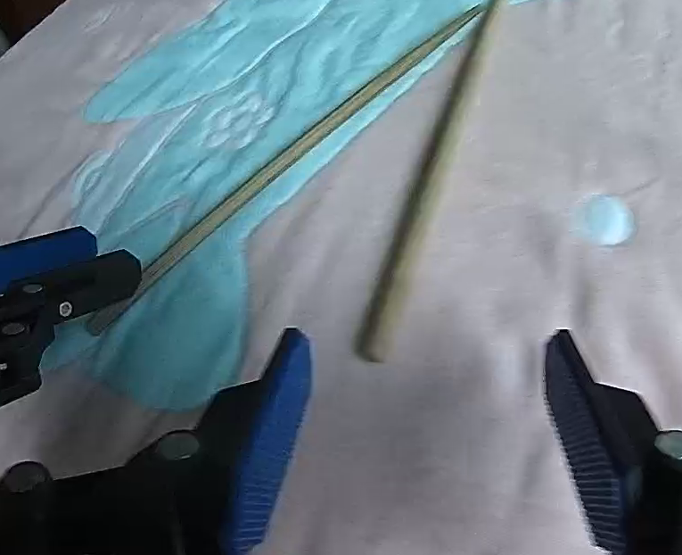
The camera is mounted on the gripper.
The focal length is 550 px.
the spot at (213,178) observed depth: 0.237 metres
the spot at (412,401) observed depth: 0.160 metres
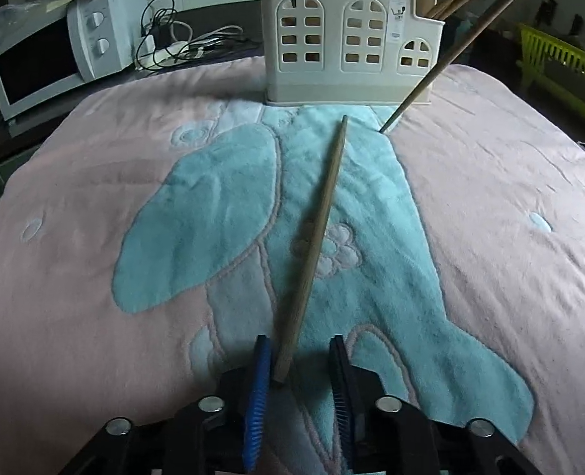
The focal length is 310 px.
the spot at (153,437) observed depth: 0.059 metres
the spot at (269,341) observed depth: 0.118 metres
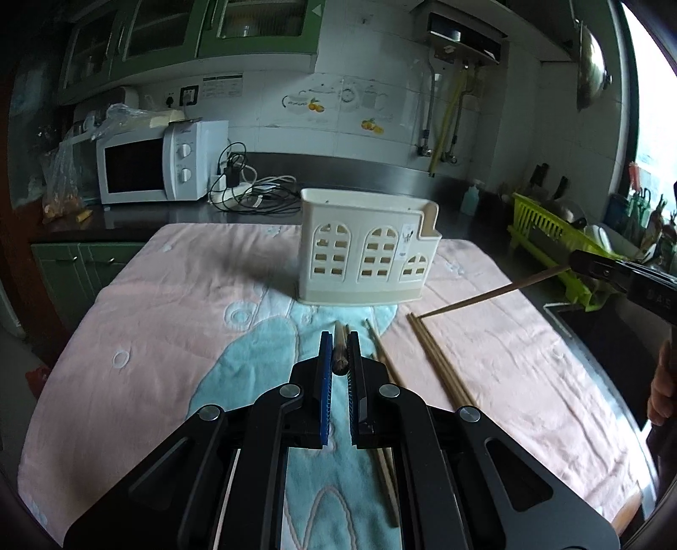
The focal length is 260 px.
the spot at (507,91) observed depth: 0.739 metres
the spot at (464,178) observed depth: 1.103 metres
